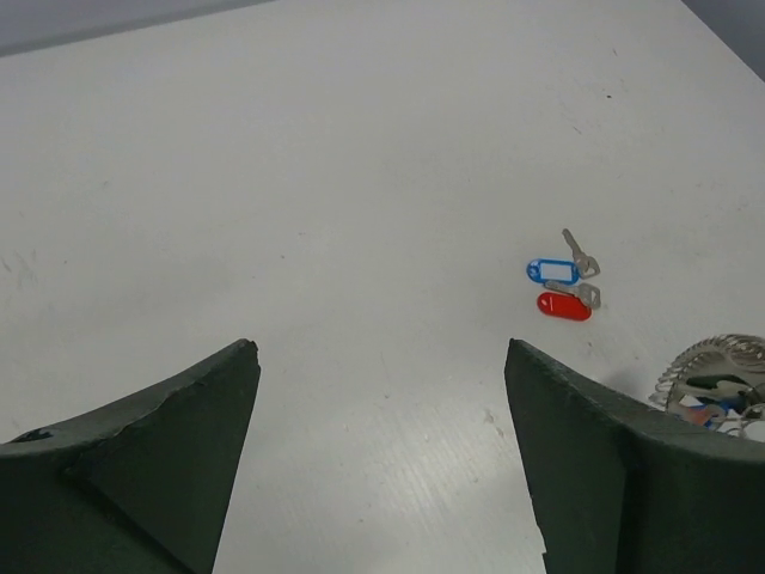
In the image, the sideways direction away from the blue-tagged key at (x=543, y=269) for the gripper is left.
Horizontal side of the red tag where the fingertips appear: left
